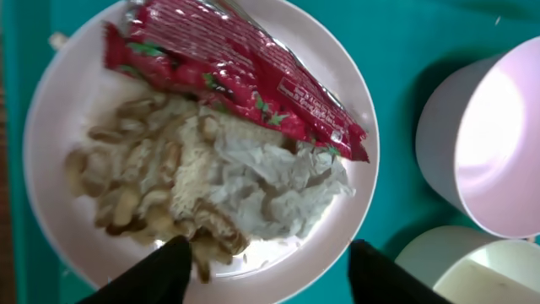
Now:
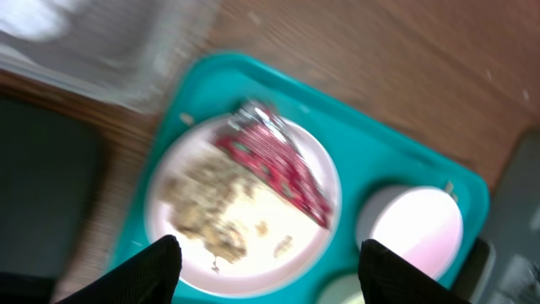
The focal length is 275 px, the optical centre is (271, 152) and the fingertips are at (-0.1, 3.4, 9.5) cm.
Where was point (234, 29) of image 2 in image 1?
out of view
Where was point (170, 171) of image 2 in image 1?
[69, 140]
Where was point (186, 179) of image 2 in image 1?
[99, 146]
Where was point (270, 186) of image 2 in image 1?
[238, 115]
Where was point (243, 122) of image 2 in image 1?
[137, 2]
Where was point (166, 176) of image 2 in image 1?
[66, 152]
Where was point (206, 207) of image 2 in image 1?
[144, 184]
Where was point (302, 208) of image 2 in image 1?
[310, 139]
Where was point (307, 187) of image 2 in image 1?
[306, 94]
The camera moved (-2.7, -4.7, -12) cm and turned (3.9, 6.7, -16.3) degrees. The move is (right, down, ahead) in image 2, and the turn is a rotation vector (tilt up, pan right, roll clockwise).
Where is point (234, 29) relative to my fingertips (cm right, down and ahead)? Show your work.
In image 1: out of view, so can't triangulate
Estimated depth ≈ 24.9 cm
Right of the camera = (x - centre x) · depth / focal length = (234 - 271) · 24.9 / 275 = -3.4 cm
Down from the camera = (y - centre y) · depth / focal length = (29 - 152) · 24.9 / 275 = -11.1 cm
Offset = (right, down, depth) - fingertips = (-3.4, -11.1, 24.9) - (-0.1, 3.4, 9.5) = (-3.3, -14.5, 15.4) cm
Is that point where the fingertips would close? no
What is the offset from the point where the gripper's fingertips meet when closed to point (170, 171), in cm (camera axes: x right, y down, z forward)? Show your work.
In image 1: (69, 140)
Lens distortion: small
With the camera's turn undone = (69, 140) rotated by (-3.9, -6.7, 16.3) degrees = (27, 92)
Parallax in x = 27 - 170 = -143 px
Pixels from centre = 27 - 271 = -244 px
Depth = (focal length · move right - pixels from centre · move ahead) / parallax = (275 · (-2.7) - (-244) · (-12)) / (-143) = (-742.5 - 2928) / (-143) = -3670.5 / (-143) = 25.7 cm
Right of the camera = (x - centre x) · depth / focal length = (170 - 271) · 25.7 / 275 = -9.4 cm
Down from the camera = (y - centre y) · depth / focal length = (171 - 152) · 25.7 / 275 = 1.8 cm
Offset = (right, down, depth) - fingertips = (-9.4, 1.8, 25.7) - (-0.1, 3.4, 9.5) = (-9.3, -1.6, 16.2) cm
Is that point where the fingertips would close? no
